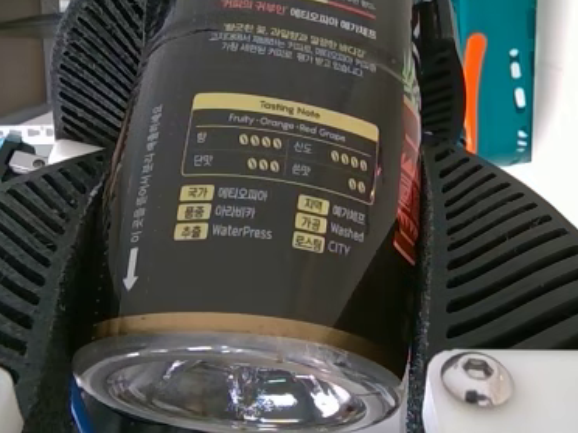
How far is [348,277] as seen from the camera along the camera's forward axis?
0.091 meters

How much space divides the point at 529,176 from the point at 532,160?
0.050ft

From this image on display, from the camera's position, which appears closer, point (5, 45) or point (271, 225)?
point (271, 225)

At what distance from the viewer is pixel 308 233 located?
0.298ft

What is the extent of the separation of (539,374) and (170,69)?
0.236ft

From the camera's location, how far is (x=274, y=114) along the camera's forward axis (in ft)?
0.314

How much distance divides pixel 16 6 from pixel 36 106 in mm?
290

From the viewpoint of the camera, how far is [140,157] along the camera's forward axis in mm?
98

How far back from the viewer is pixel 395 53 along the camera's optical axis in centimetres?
10.9

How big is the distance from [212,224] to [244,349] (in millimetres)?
18

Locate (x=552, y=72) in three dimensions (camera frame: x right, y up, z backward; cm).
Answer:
(20.4, 11.2, -45.9)

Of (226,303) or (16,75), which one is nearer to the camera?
(226,303)

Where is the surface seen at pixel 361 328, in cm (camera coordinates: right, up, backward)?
(1.1, -1.6, -9.1)

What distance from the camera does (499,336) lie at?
77 millimetres

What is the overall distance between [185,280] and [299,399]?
3.3 cm

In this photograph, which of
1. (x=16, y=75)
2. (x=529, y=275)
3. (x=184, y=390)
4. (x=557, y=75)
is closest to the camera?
(x=529, y=275)

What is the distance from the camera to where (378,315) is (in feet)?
0.305

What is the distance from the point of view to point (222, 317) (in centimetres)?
8.6

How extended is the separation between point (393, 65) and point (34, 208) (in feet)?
0.215

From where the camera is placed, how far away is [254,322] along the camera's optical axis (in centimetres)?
8.6

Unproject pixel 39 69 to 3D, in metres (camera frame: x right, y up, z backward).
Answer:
(-0.675, 0.400, -1.632)

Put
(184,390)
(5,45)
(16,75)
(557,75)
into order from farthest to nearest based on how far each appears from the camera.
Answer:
(16,75), (5,45), (557,75), (184,390)

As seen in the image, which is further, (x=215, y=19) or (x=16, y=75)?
(x=16, y=75)
